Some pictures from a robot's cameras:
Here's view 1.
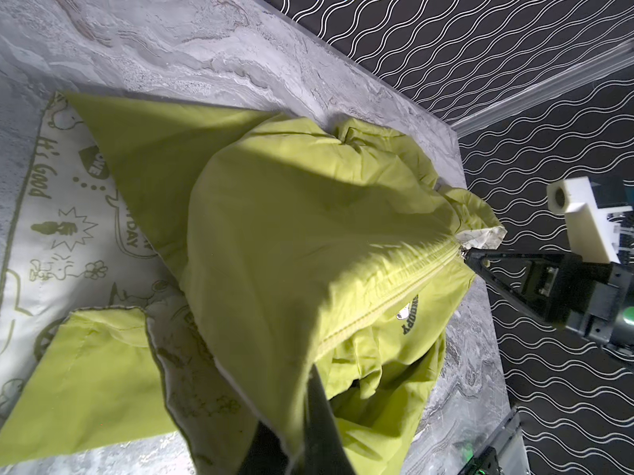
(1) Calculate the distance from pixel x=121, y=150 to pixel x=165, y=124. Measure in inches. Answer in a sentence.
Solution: They're about 1.9 inches apart.
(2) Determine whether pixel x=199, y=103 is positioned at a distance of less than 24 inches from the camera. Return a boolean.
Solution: true
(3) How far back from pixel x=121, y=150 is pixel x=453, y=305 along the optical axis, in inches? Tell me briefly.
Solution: by 7.2 inches
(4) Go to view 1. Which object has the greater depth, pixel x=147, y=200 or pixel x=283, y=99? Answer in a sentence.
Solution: Pixel x=283, y=99 lies farther out.
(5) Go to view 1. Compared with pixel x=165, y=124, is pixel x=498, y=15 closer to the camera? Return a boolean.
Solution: false
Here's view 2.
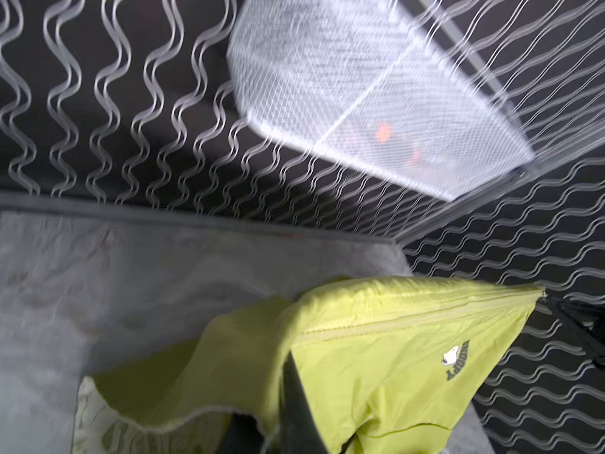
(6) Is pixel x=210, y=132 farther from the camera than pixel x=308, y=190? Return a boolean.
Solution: false
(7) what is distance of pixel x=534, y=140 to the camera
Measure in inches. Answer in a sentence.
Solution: Its depth is about 25.5 inches.
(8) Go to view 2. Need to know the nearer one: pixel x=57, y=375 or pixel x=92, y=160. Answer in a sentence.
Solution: Pixel x=57, y=375 is nearer.
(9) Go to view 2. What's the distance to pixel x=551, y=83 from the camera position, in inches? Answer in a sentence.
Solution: It's about 19.5 inches away.
